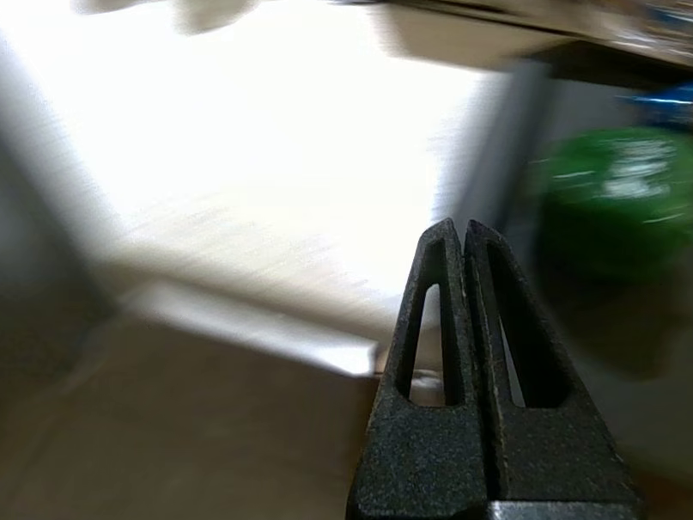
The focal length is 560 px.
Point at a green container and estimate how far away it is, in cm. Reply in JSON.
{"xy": [627, 193], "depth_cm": 26.1}
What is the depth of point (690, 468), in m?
0.263
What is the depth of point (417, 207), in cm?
34.0
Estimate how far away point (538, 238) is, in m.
0.319
